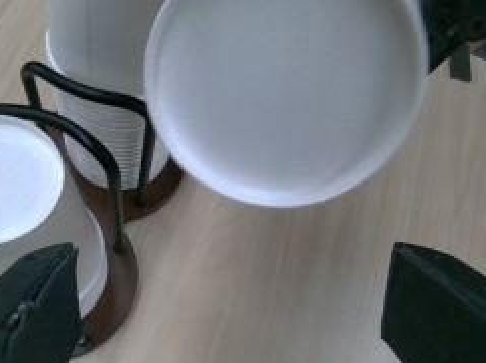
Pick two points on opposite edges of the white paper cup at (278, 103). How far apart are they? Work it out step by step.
True size ~ 5.4 cm
Endpoints: (148, 103), (420, 103)
Size in the image = 420 - 148 = 272 px
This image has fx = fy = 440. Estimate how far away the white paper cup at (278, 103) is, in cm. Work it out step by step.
Distance from the camera = focal length * true size / size in the image = 440 * 5.4 / 272 = 8.7 cm
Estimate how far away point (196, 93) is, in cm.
9.1
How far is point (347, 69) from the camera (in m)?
0.08
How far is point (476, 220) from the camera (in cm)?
36.4
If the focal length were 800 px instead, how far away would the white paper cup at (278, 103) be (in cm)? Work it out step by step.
Distance from the camera = focal length * true size / size in the image = 800 * 5.4 / 272 = 15.9 cm
